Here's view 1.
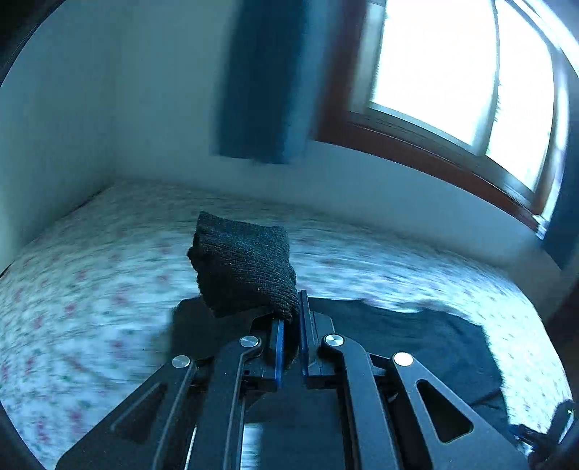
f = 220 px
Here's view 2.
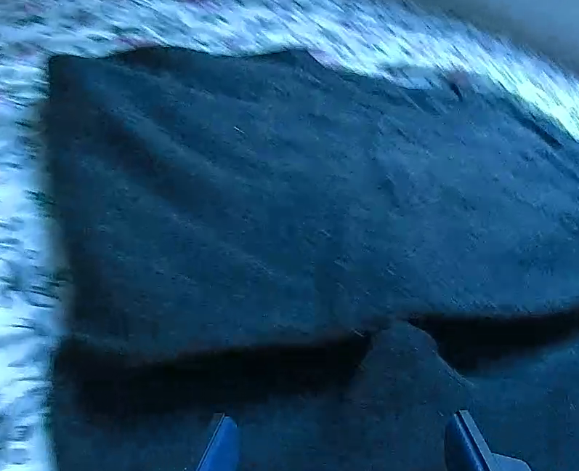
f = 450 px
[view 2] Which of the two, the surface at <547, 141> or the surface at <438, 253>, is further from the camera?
surface at <547, 141>
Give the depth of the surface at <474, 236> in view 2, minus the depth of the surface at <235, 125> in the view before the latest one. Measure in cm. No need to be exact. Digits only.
-25
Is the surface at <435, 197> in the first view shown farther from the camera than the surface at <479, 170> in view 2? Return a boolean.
true
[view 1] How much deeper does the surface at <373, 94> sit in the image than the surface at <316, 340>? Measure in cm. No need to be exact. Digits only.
49
